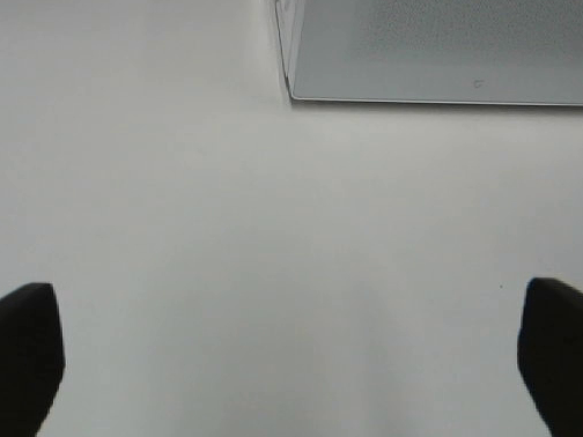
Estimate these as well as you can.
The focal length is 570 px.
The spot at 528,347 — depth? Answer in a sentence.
The scene depth at the spot at 528,347 is 4.8 in.
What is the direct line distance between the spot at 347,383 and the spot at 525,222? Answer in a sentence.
As the crow flies, the spot at 347,383 to the spot at 525,222 is 8.2 in.
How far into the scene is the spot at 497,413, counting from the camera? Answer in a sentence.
The depth of the spot at 497,413 is 14.7 in.
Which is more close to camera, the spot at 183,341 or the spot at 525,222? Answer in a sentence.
In the comparison between the spot at 183,341 and the spot at 525,222, the closer to the camera is the spot at 183,341.
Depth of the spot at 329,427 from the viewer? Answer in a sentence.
The z-distance from the camera to the spot at 329,427 is 14.0 in.
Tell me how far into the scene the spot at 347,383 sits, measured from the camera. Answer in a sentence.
The picture puts the spot at 347,383 at a depth of 14.7 in.
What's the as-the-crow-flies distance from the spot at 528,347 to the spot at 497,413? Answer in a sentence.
Measured in 3D, the distance from the spot at 528,347 to the spot at 497,413 is 11.1 in.
